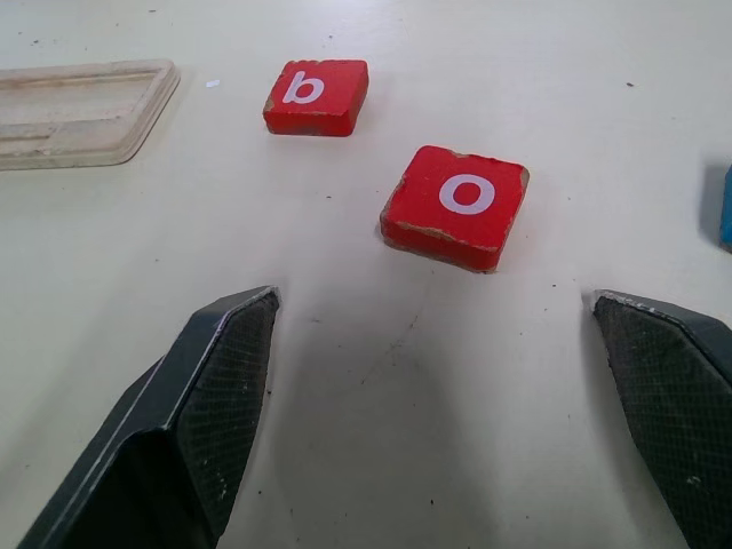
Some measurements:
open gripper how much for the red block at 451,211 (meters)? 0.030 m
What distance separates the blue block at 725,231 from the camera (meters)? 0.109 m
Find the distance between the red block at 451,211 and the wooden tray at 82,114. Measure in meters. 0.149 m
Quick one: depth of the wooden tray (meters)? 0.171 m
